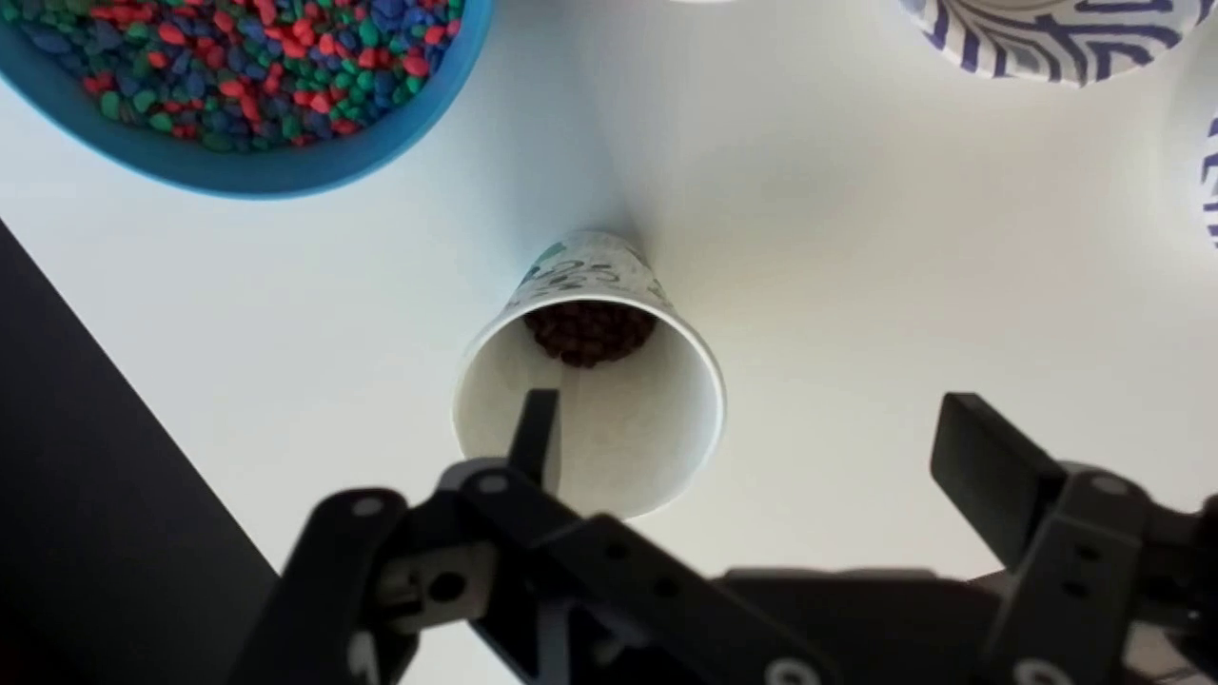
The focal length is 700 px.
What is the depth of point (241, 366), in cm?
33.4
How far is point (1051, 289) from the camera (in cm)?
33.4
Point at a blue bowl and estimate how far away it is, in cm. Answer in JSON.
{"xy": [289, 172], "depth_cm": 24.6}
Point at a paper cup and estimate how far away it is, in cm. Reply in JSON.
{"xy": [640, 405], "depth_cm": 28.9}
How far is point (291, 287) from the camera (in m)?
0.318
